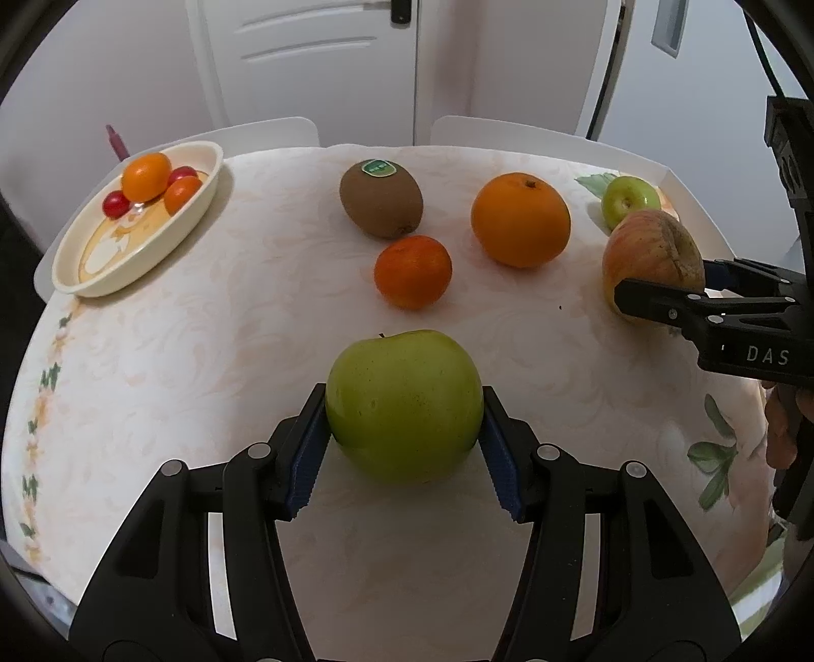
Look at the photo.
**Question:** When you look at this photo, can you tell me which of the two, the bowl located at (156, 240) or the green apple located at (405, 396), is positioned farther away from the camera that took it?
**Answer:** bowl

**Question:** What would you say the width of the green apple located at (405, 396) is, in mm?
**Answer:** 49

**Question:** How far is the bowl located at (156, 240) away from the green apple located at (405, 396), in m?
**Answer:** 0.185

